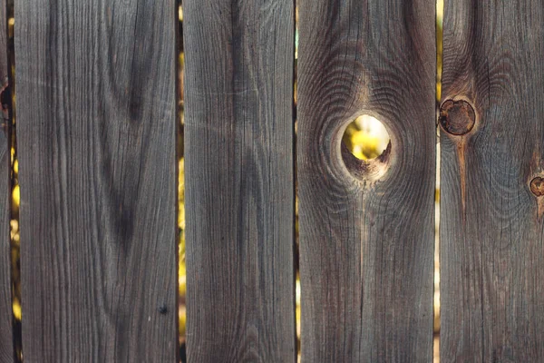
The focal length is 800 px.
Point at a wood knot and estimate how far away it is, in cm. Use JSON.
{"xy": [457, 117], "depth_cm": 56.6}
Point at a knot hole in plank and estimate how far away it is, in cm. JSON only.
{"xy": [365, 147], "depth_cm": 61.1}
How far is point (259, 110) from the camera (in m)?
0.571
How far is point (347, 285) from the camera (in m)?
0.574
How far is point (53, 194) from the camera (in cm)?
58.2
